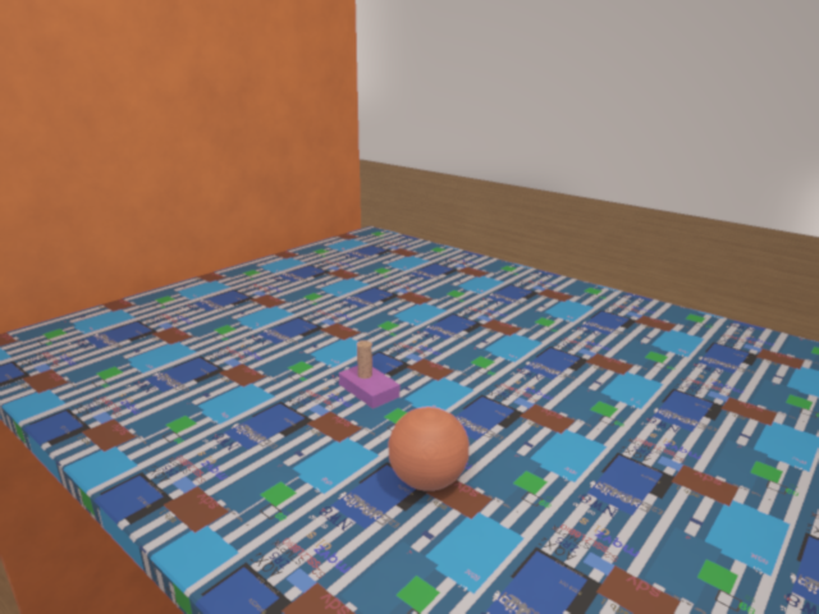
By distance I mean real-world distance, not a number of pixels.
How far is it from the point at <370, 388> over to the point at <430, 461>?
0.178 m
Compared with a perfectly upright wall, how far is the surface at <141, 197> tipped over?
0°
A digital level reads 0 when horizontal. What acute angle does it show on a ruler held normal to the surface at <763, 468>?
90°
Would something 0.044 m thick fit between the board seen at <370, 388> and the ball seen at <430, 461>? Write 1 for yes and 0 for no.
1
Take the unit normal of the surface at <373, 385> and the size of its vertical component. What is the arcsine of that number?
89°
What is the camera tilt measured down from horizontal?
24°
